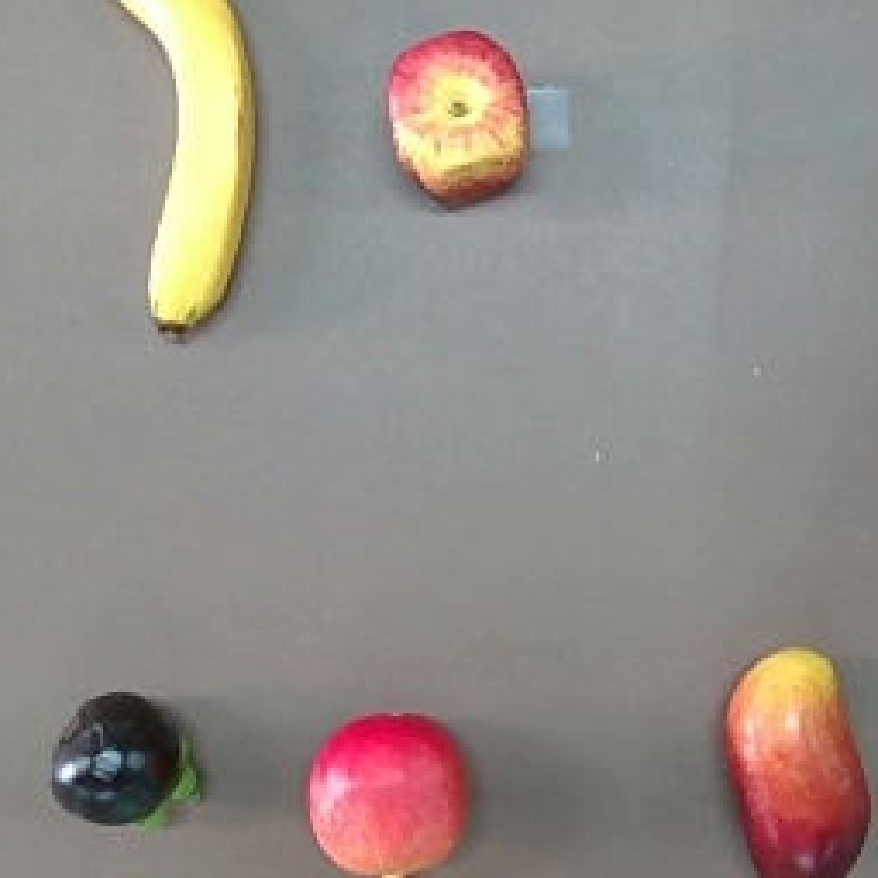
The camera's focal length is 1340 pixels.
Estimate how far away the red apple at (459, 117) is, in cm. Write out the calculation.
Physical size ≈ 7.4 cm
Edges: (459, 32), (459, 201)
Apparent size = 201 - 32 = 169 px
Distance from the camera = focal length · physical size / apparent size = 1340 · 7.4 / 169 = 58.7 cm
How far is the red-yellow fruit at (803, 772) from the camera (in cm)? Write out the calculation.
Physical size ≈ 6.2 cm
Edges: (733, 790), (860, 758)
Apparent size = √((860 - 733)² + (790 - 758)²) = 131 px
Distance from the camera = focal length · physical size / apparent size = 1340 · 6.2 / 131 = 63.4 cm
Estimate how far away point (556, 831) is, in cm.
68.4
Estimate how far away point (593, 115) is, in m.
0.656
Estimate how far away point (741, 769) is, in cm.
64.3
